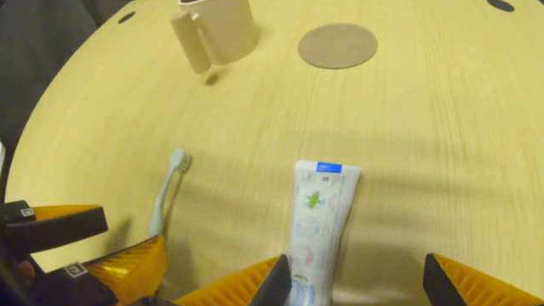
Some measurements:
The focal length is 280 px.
The photo places the spot at pixel (297, 156) at a depth of 219 millimetres.
Measured from the camera, the closer of the spot at pixel (271, 254) and the spot at pixel (238, 114) is the spot at pixel (271, 254).
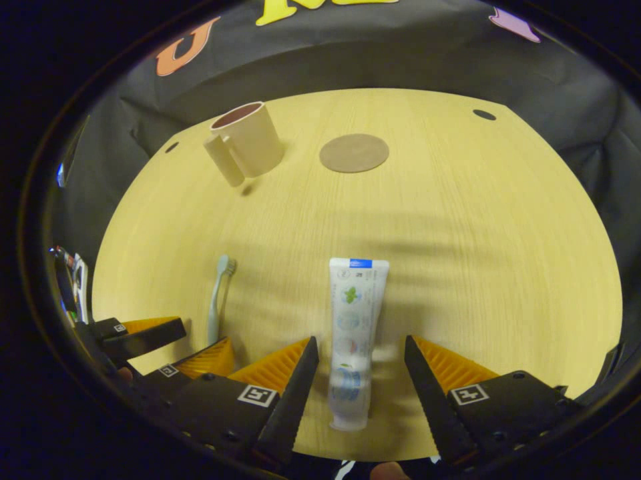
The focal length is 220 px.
The photo places the spot at pixel (370, 145) at a depth of 262 millimetres.
Measured from the camera, the closer of the spot at pixel (451, 225) and the spot at pixel (434, 140) is the spot at pixel (451, 225).
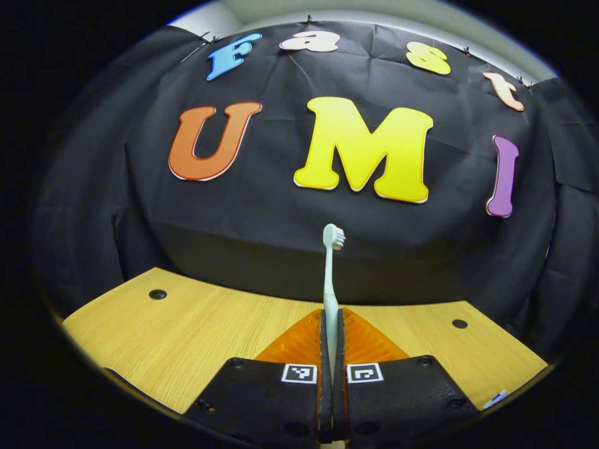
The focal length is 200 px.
The photo places the spot at pixel (446, 99) at a depth of 424 millimetres.
Measured from the camera, the closer of the spot at pixel (277, 232) and the spot at pixel (347, 372) is the spot at pixel (347, 372).
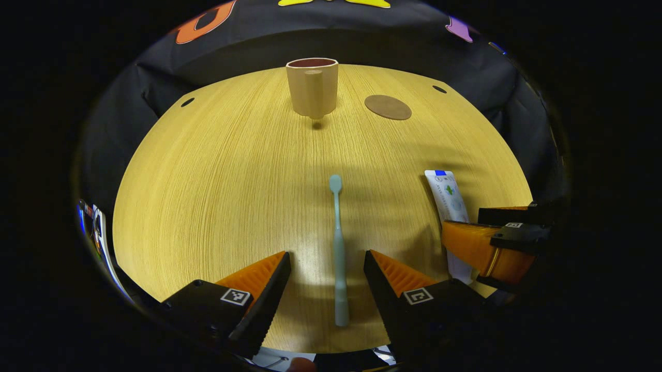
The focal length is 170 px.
The photo places the spot at pixel (379, 211) at a depth of 158 millimetres.
Measured from the camera, the closer of the spot at pixel (279, 134) and the spot at pixel (453, 96) is the spot at pixel (279, 134).
